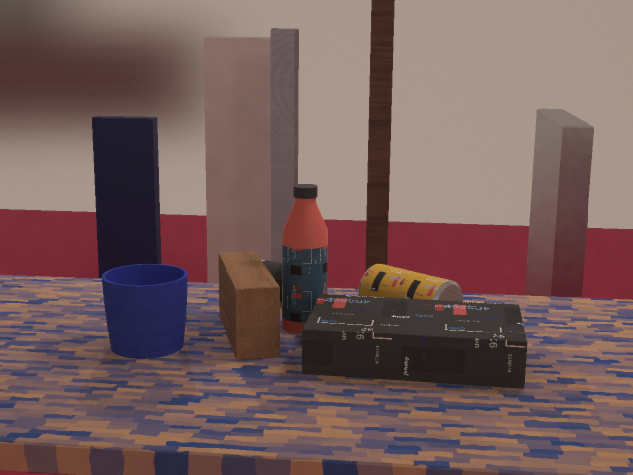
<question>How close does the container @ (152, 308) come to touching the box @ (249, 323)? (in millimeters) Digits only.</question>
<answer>48</answer>
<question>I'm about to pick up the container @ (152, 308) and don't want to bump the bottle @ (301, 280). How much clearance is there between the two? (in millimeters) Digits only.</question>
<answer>122</answer>
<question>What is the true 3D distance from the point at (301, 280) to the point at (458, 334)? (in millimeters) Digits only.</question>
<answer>225</answer>
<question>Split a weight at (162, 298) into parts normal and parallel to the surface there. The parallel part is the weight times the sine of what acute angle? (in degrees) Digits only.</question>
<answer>87</answer>
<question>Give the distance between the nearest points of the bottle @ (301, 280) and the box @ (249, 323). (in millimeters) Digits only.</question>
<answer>22</answer>
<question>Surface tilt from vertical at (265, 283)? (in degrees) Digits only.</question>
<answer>88</answer>
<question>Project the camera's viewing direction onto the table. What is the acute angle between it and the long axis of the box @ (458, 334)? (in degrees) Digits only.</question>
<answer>81</answer>
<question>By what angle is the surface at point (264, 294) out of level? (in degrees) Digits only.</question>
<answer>90</answer>
